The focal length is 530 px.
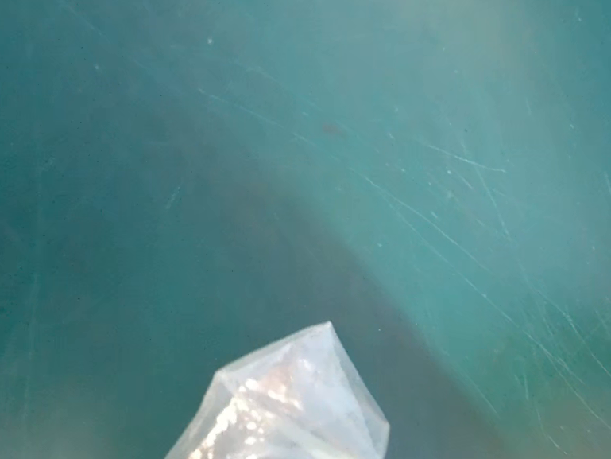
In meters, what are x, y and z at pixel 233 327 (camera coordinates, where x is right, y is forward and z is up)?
(-0.022, 0.156, -0.026)

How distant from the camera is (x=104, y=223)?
127mm

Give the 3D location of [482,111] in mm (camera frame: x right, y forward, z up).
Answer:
(69, 229, 45)

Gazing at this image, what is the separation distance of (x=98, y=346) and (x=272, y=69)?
0.088 metres

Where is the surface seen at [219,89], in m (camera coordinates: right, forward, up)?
(-0.025, 0.147, 0.037)

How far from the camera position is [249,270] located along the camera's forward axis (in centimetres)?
15.8

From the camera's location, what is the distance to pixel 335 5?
173mm

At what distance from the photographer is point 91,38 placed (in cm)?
12.1

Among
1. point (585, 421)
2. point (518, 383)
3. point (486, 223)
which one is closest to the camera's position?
point (486, 223)

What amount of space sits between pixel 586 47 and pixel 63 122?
0.259 meters

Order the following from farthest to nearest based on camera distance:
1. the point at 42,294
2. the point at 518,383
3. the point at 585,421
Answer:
the point at 585,421
the point at 518,383
the point at 42,294

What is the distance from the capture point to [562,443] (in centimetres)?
28.5

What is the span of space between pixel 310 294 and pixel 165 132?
0.225 feet

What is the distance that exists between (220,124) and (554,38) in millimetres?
186

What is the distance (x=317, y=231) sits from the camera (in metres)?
0.175

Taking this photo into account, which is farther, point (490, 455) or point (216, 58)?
point (490, 455)

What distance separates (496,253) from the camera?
24.1 cm

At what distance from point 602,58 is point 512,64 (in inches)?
3.16

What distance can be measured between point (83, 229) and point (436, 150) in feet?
0.449

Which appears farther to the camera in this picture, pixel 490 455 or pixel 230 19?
pixel 490 455

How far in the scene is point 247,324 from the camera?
0.159 meters

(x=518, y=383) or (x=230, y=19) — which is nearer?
(x=230, y=19)

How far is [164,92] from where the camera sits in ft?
0.445
